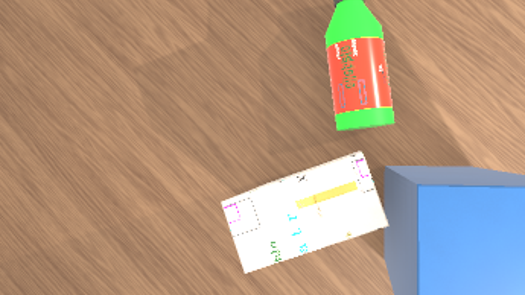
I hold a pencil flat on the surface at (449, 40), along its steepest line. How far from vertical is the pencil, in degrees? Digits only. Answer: 90
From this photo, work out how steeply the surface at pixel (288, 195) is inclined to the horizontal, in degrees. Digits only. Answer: 0
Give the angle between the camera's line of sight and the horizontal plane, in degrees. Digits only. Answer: 78
